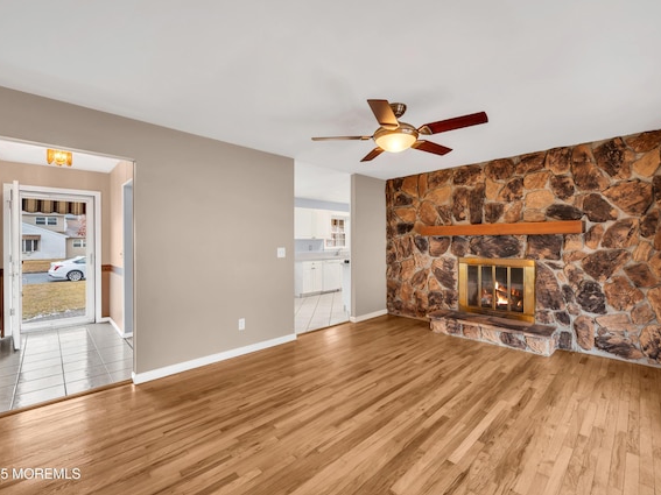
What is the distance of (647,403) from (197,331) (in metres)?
4.08

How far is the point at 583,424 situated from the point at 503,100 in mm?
2504

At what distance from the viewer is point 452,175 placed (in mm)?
4740

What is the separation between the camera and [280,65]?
6.87 ft

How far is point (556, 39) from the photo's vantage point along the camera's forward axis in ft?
5.84

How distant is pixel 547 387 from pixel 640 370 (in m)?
1.21

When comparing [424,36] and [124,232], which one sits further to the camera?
[124,232]

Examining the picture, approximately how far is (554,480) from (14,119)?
4.31 metres

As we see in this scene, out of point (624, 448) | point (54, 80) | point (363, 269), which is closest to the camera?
point (624, 448)

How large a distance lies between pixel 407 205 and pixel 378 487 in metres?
4.32

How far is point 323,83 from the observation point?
2.29 meters

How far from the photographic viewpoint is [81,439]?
7.12ft

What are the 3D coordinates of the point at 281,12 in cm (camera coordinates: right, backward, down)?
(-24, -162, -118)

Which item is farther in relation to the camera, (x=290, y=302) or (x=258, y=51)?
(x=290, y=302)

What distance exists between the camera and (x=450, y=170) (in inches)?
188

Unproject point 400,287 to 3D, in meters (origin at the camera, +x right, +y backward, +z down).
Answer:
(1.23, -5.52, 0.69)

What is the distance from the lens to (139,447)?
2.07 m

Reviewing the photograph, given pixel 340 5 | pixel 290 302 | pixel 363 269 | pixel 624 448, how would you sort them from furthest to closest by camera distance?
1. pixel 363 269
2. pixel 290 302
3. pixel 624 448
4. pixel 340 5

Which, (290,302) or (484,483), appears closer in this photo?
(484,483)

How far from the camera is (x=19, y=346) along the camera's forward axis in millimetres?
3869

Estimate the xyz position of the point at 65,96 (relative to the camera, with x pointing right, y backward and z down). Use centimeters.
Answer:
(-207, -257, -119)

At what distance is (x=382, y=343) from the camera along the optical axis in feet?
13.4

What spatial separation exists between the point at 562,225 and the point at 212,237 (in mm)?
3963
